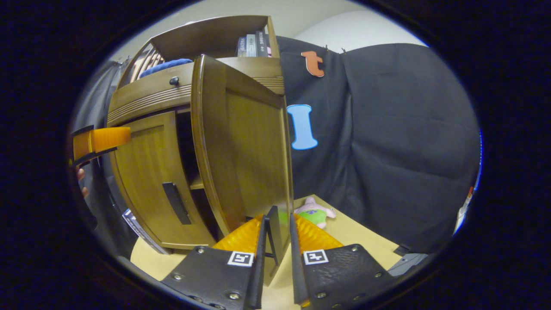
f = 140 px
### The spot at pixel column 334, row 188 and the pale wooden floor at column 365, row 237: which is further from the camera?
Probably the spot at pixel column 334, row 188.

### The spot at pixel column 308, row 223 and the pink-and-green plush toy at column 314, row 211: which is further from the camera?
Probably the pink-and-green plush toy at column 314, row 211.

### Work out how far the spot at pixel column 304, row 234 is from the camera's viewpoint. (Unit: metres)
It's about 0.097 m away.

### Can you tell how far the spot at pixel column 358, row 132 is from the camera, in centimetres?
Maybe 88.3 cm.

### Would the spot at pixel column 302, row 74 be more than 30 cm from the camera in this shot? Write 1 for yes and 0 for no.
1

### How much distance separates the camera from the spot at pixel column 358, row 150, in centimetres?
91.3 cm from the camera.

